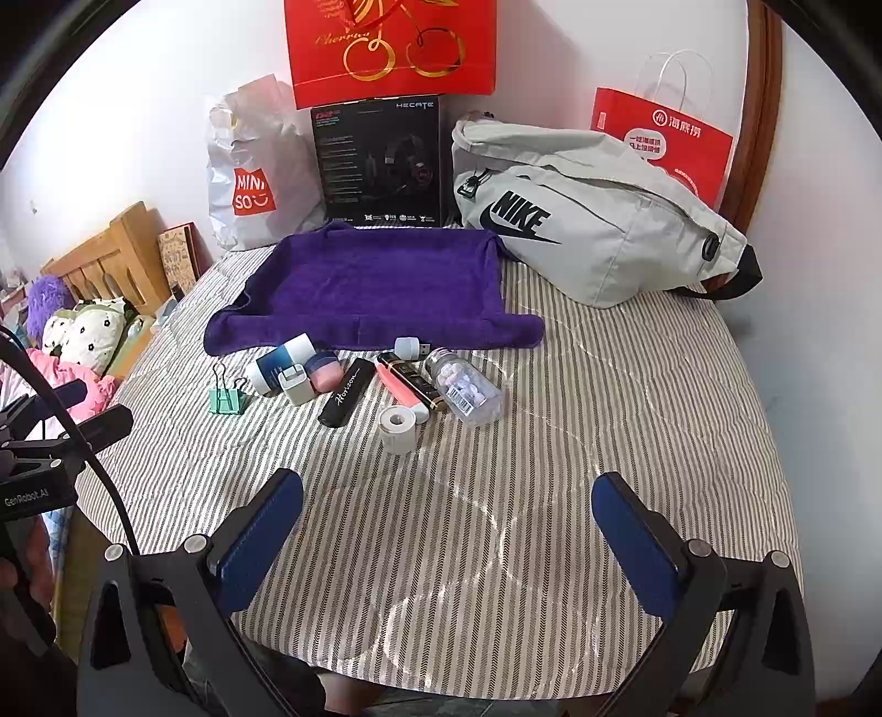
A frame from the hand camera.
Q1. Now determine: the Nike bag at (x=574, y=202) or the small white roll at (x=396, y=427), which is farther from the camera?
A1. The Nike bag.

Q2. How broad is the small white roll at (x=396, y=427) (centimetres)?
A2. Roughly 2.9 centimeters.

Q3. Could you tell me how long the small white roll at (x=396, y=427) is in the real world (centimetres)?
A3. Roughly 4.1 centimeters.

